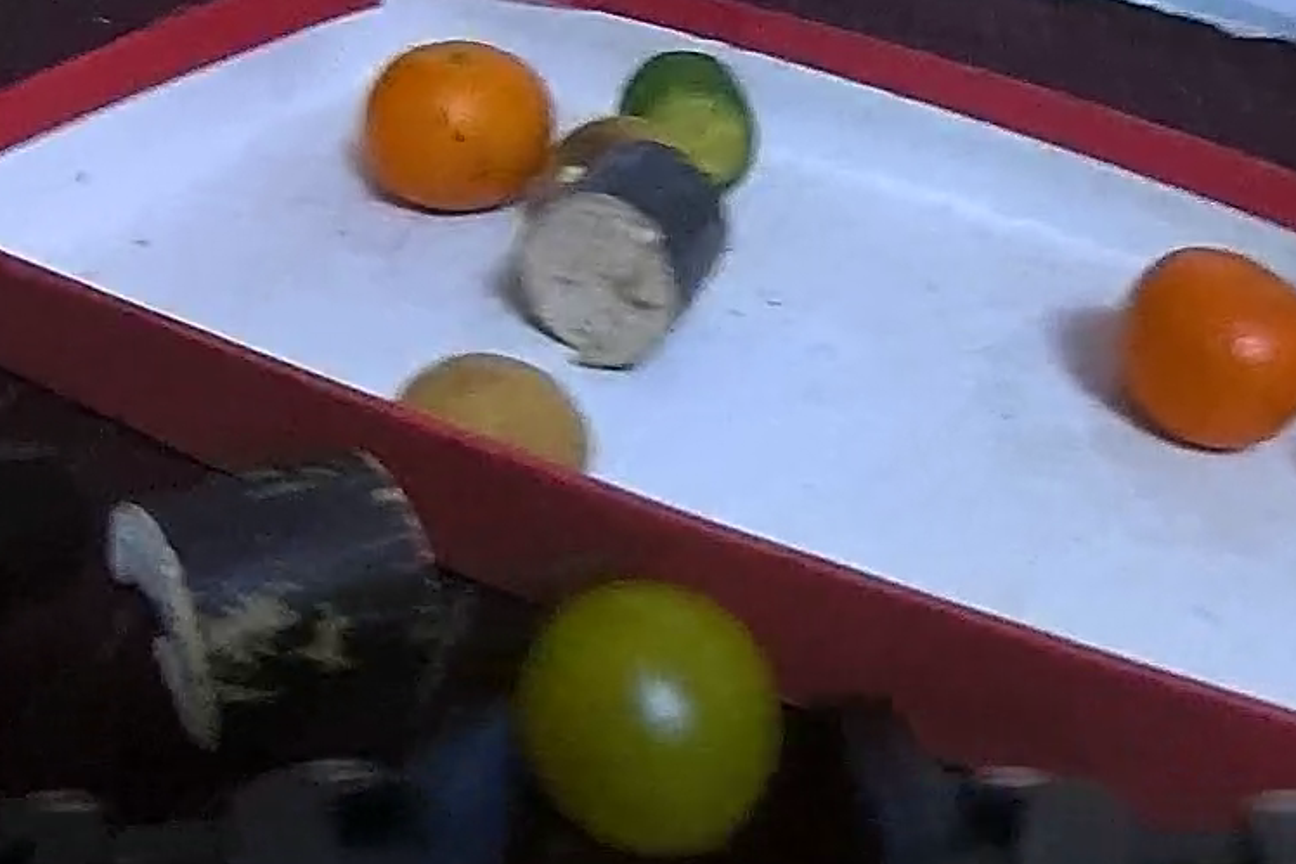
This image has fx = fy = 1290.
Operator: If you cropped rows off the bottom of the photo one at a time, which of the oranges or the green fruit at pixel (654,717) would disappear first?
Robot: the green fruit
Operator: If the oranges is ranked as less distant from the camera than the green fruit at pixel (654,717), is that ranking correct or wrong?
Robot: wrong
